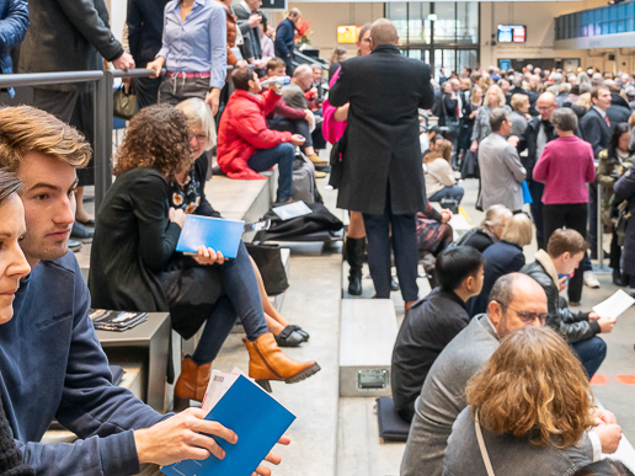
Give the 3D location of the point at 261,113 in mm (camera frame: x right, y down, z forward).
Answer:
(-550, -1231, 9549)

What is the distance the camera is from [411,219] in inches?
271

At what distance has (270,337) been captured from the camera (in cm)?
456

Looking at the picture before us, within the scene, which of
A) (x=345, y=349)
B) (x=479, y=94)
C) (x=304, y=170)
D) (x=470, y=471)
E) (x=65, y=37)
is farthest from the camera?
(x=479, y=94)

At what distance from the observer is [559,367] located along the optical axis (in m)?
3.13

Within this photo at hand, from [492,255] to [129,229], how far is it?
3.24 m

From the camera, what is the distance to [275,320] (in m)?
5.41

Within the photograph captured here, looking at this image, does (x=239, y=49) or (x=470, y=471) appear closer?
(x=470, y=471)

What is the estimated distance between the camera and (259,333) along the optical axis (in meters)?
4.55

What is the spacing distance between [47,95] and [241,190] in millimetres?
3440

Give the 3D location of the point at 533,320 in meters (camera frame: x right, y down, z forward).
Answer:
(0.99, 0.38, 4.39)

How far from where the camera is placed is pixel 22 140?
2478 millimetres

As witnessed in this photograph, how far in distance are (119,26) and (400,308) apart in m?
6.63

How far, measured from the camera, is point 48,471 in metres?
2.37

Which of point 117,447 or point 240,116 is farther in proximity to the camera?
point 240,116

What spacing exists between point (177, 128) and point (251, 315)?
936 millimetres

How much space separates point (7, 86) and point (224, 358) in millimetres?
2358

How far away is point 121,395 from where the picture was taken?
2.88 meters

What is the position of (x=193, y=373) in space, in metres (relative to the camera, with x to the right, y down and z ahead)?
(-0.58, 0.63, 4.62)

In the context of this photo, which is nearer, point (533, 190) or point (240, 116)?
point (240, 116)

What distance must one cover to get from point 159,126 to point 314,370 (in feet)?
4.51

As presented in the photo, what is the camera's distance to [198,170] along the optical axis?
6184 mm

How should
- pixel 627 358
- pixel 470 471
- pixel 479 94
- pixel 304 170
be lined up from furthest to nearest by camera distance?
pixel 479 94 → pixel 304 170 → pixel 627 358 → pixel 470 471
